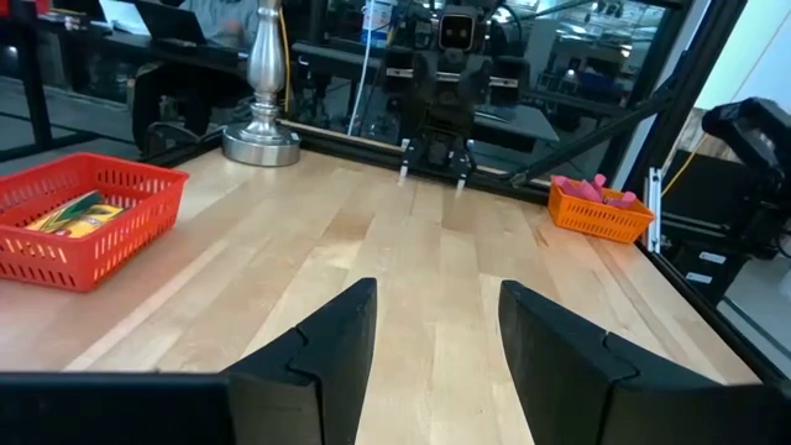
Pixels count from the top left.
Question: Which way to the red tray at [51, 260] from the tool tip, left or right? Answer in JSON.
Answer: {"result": "left"}

